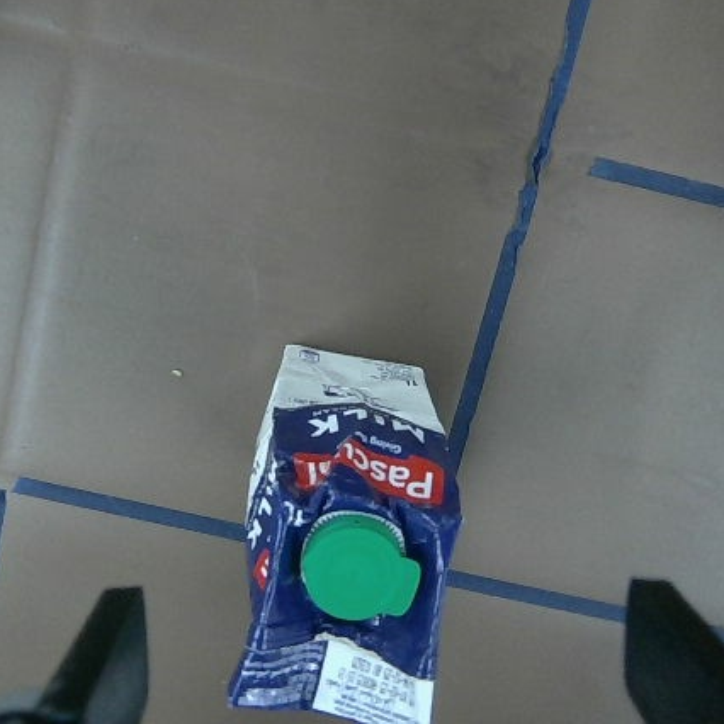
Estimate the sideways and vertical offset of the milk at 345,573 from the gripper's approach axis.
0.005m left and 0.027m down

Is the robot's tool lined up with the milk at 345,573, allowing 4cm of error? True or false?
true

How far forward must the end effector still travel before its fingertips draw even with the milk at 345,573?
0.072m

